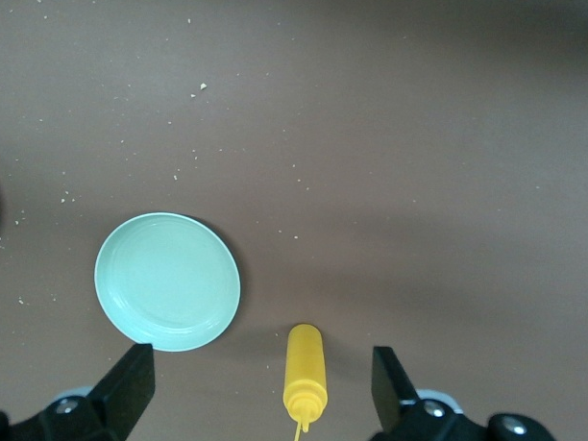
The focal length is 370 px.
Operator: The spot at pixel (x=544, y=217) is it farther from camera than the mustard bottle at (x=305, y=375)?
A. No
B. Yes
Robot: B.
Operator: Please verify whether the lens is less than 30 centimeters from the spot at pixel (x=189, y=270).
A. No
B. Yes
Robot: A.
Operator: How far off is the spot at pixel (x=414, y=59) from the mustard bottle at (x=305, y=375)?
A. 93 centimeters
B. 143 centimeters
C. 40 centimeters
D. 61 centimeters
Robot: C.
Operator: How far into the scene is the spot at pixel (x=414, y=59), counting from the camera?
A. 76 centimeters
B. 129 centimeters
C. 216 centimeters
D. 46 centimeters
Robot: D.
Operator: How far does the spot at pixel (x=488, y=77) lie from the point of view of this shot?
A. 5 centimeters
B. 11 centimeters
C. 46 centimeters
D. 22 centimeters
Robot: C.
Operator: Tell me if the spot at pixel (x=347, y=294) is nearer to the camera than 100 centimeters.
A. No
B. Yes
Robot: B.
